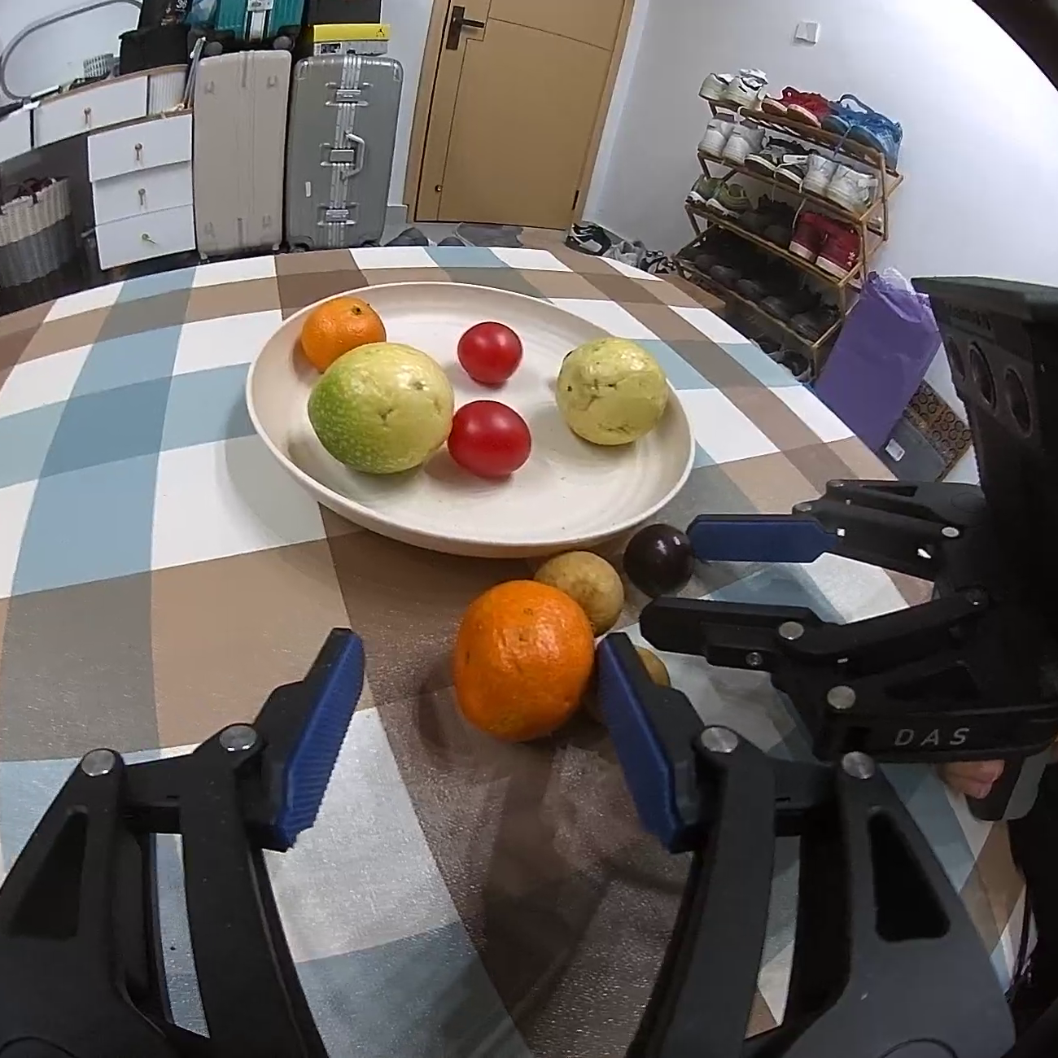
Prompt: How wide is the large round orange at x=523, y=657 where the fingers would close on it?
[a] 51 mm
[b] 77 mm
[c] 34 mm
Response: c

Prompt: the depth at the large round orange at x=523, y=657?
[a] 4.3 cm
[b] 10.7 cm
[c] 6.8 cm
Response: b

